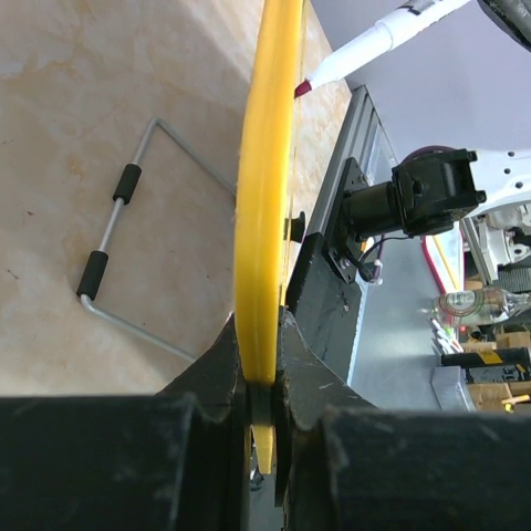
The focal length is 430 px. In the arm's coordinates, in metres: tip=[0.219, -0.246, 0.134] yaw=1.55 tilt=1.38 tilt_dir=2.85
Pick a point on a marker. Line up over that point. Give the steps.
Marker: pixel (404, 22)
Spot straight below the gripper: (68, 357)
Offset right in the picture ~ -0.012 m (as if seen from straight overhead; perspective puts the point's pixel right of the landing spot)
Offset up in the picture ~ 0.084 m
Picture right, in the arm's axes = (cos(yaw), sin(yaw)) = (cos(1.55), sin(1.55)) = (0.021, 1.000)
Picture up, in the arm's axes = (-sin(yaw), cos(yaw)) = (-1.000, 0.021)
Move = offset right * picture right + offset up * picture up = -0.012 * (0.021, 1.000) + 0.084 * (-1.000, 0.021) = (-0.084, -0.010) m
New position = tip + move = (0.219, -0.246) + (-0.084, -0.010) = (0.135, -0.256) m
Length of the move = sqrt((-0.084)**2 + (-0.010)**2) = 0.085 m
Already lined up (within 0.02 m)? 0.085 >= 0.02, so no
